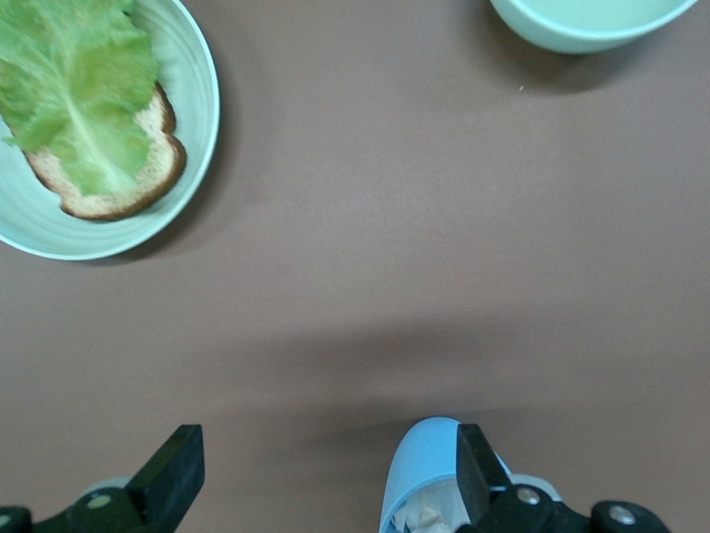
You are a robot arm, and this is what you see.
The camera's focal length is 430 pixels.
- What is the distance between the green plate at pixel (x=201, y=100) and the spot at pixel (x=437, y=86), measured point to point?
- ~16.1 centimeters
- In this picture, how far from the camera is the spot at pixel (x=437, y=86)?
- ~28.8 centimeters
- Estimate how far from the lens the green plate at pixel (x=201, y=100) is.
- ~29.1 centimeters
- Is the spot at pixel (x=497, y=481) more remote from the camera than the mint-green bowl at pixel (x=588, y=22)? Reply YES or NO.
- NO
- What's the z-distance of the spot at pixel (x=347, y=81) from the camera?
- ~29.2 centimeters
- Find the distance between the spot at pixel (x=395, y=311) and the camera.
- ~29.3 centimeters
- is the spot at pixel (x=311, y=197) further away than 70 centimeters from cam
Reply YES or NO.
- NO
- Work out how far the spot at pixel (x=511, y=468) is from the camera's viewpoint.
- ~29.0 centimeters
